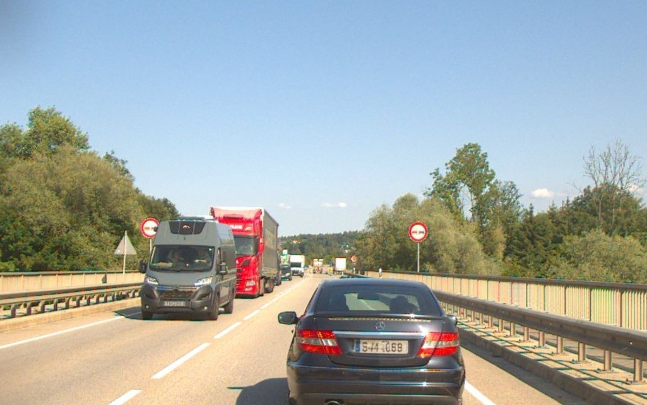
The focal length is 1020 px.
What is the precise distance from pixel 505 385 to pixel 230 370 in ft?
13.2

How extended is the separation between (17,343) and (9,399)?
7997 millimetres

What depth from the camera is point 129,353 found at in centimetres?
1731

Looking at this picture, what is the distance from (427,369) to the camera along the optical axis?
863 centimetres

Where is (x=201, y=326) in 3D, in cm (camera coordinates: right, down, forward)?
(-300, 291, 2493)

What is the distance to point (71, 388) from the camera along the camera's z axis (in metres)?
12.4

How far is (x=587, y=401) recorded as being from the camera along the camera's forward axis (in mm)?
11614

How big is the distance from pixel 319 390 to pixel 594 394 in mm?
4433

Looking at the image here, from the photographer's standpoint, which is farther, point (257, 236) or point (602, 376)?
point (257, 236)

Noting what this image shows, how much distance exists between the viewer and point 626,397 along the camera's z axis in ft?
34.9

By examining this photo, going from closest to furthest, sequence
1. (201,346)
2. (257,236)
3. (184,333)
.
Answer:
(201,346), (184,333), (257,236)

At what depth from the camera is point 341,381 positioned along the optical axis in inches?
335

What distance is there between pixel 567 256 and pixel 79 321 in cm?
5329

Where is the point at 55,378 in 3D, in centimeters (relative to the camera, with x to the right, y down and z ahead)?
(-355, 222, 1349)

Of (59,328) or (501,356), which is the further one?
(59,328)

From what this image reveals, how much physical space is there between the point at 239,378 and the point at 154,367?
181 cm

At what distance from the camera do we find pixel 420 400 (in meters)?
8.47

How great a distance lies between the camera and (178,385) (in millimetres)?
12846

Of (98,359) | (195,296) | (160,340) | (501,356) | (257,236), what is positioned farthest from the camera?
(257,236)

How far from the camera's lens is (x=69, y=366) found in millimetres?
14933

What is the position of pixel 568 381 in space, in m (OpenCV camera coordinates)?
(3.14, 2.18, 12.88)

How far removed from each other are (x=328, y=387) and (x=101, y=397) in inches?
161
